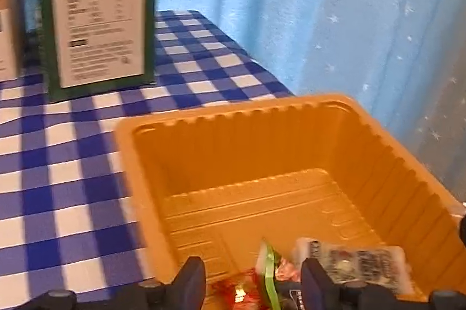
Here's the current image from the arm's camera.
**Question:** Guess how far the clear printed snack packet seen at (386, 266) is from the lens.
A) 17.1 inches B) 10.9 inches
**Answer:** B) 10.9 inches

